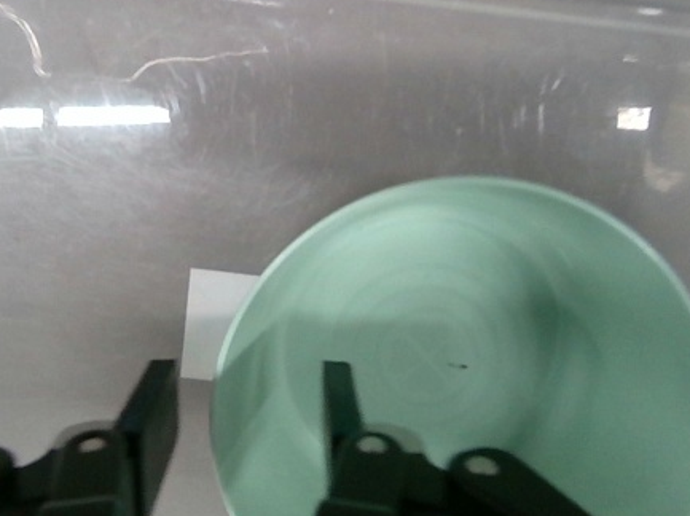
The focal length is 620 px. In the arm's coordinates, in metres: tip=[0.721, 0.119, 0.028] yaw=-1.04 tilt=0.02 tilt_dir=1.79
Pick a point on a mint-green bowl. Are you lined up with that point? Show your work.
Mint-green bowl: at (501, 316)
Where the gripper would land: (248, 413)
Offset right in the picture: about 0.076 m
Offset up in the picture: about 0.019 m
Picture right, in the arm's axes = (cos(yaw), sin(yaw)) = (cos(-1.04), sin(-1.04)) = (0.506, -0.862)
Picture up, in the arm's axes = (-sin(yaw), cos(yaw)) = (0.862, 0.506)
Move = offset right * picture right + offset up * picture up = 0.076 * (0.506, -0.862) + 0.019 * (0.862, 0.506) = (0.055, -0.056) m
New position = tip + move = (0.721, 0.119) + (0.055, -0.056) = (0.776, 0.063) m
Length of the move = sqrt(0.055^2 + (-0.056)^2) = 0.078 m
Lined up (within 0.02 m)? 0.078 >= 0.02, so no
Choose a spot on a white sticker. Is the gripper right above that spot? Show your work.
White sticker: at (219, 292)
Where the gripper would land: (248, 413)
Offset right in the picture: about -0.011 m
Offset up in the picture: about 0.027 m
Picture right, in the arm's axes = (cos(yaw), sin(yaw)) = (cos(-1.04), sin(-1.04)) = (0.506, -0.862)
Picture up, in the arm's axes = (-sin(yaw), cos(yaw)) = (0.862, 0.506)
Move = offset right * picture right + offset up * picture up = -0.011 * (0.506, -0.862) + 0.027 * (0.862, 0.506) = (0.018, 0.023) m
New position = tip + move = (0.721, 0.119) + (0.018, 0.023) = (0.739, 0.142) m
Length of the move = sqrt(0.018^2 + 0.023^2) = 0.029 m
Lined up (within 0.02 m)? 0.029 >= 0.02, so no
